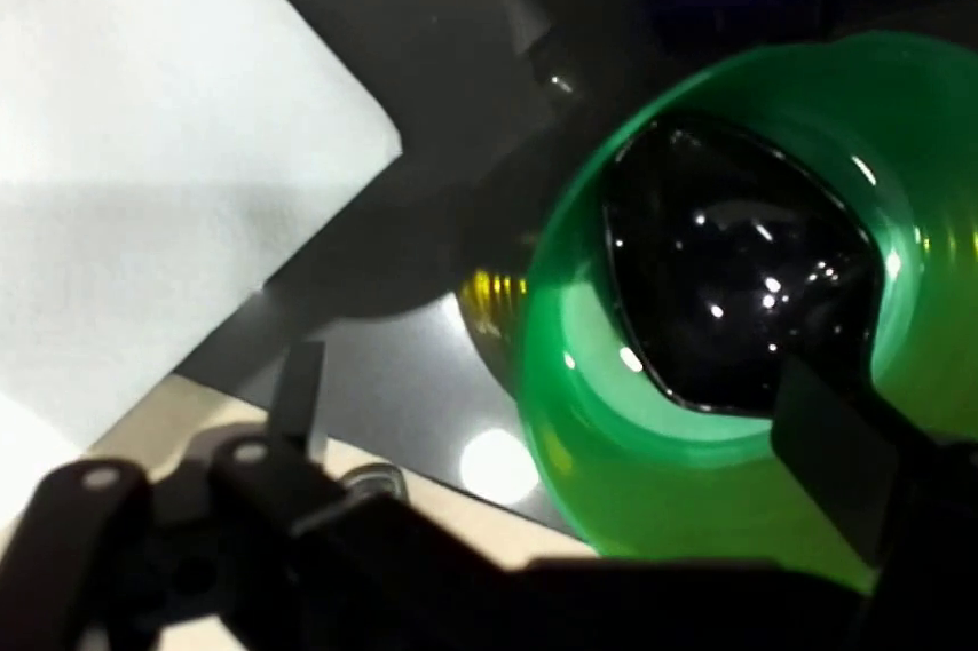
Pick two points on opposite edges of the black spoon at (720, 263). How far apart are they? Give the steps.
Real span ~ 5.2 cm
Edges: (622, 327), (829, 193)
Span in pixels = sqrt((829 - 622)**2 + (327 - 193)**2) = 247 px
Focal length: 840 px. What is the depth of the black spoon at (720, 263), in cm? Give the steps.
Depth = focal length * real span / span in pixels = 840 * 5.2 / 247 = 17.7 cm
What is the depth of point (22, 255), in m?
0.20
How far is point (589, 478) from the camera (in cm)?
19.2
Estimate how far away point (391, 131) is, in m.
0.20
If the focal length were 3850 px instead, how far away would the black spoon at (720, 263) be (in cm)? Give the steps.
Depth = focal length * real span / span in pixels = 3850 * 5.2 / 247 = 81.1 cm
